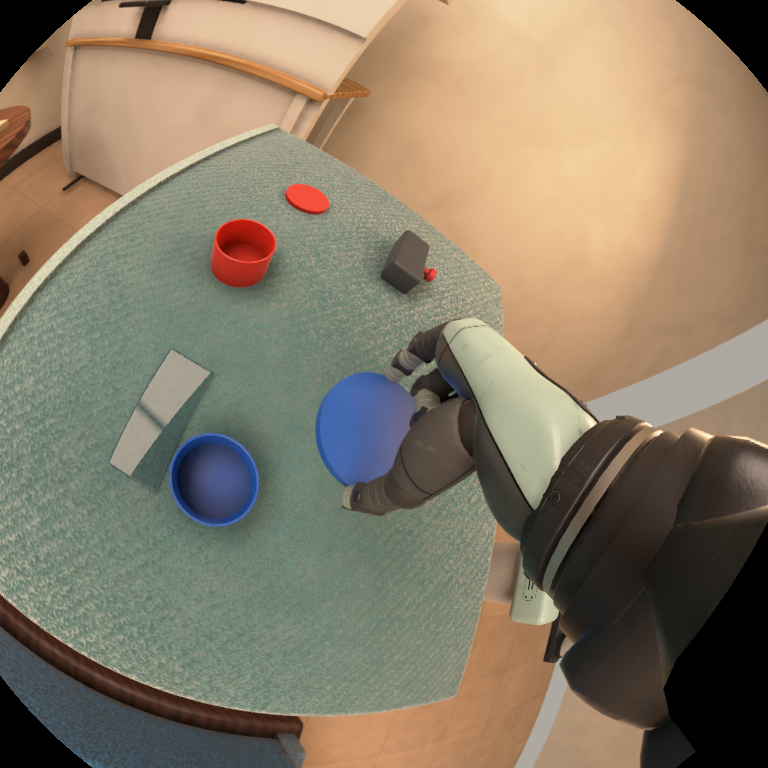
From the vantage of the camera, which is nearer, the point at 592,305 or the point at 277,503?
the point at 277,503

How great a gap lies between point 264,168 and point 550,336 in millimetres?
1890

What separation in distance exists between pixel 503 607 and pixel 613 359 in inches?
73.60

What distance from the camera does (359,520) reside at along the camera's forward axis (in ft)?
1.027

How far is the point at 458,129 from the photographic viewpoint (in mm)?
887

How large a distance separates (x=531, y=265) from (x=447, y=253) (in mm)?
1014

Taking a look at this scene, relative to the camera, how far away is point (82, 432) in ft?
0.561

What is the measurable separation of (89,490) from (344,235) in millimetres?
523

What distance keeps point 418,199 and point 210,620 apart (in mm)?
1597

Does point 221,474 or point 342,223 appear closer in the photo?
point 221,474

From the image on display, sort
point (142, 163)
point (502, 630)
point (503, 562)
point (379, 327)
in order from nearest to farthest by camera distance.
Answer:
point (379, 327)
point (503, 562)
point (142, 163)
point (502, 630)

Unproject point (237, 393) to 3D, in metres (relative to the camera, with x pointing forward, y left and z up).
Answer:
(0.286, 0.158, -0.010)

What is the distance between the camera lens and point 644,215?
85.3 cm

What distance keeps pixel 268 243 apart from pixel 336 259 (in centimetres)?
12.9

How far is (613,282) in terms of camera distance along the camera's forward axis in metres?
1.238

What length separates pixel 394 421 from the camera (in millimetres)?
205

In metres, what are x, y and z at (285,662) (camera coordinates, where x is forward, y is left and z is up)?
(0.196, 0.106, -0.299)

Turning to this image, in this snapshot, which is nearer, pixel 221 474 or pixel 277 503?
pixel 221 474

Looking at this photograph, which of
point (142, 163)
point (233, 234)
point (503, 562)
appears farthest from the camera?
point (142, 163)

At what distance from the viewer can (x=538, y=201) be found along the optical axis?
1058 mm

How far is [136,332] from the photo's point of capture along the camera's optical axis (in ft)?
0.767

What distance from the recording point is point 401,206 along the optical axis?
24.81 inches

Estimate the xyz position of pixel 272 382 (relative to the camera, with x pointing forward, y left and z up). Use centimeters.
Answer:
(31.4, 12.7, 0.2)
